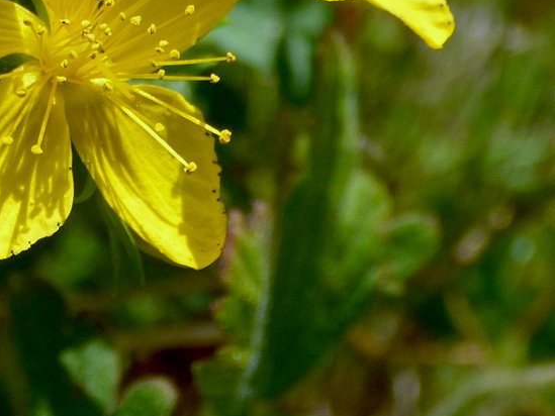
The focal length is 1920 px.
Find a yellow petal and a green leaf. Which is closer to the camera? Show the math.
Yellow petal: pixel (0, 179), depth ≈ 10.5 cm
Green leaf: pixel (322, 243), depth ≈ 13.5 cm
Depths: 10.5 < 13.5
Answer: yellow petal
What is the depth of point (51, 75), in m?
0.11
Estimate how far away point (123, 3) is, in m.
0.11
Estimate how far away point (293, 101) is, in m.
0.14
